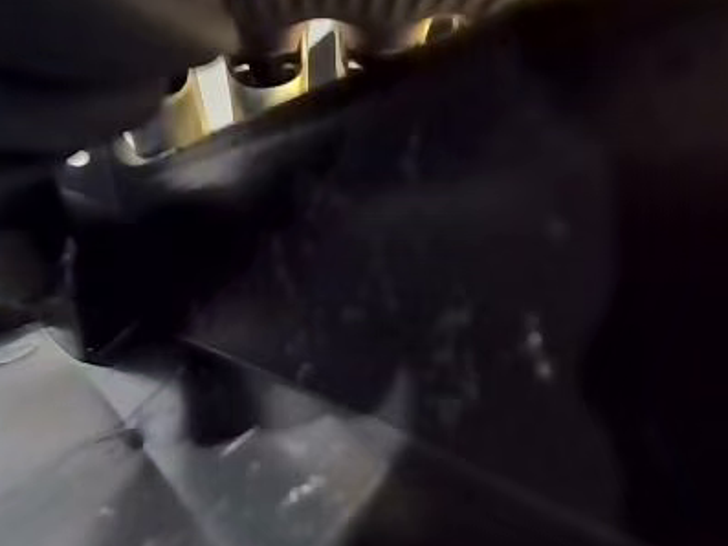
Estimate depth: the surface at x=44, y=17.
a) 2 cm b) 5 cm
b
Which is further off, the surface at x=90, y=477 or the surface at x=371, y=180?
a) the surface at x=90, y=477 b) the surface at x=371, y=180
a
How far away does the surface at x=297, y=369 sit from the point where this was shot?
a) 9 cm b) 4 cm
a
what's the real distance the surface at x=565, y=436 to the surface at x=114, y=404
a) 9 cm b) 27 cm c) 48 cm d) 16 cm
a
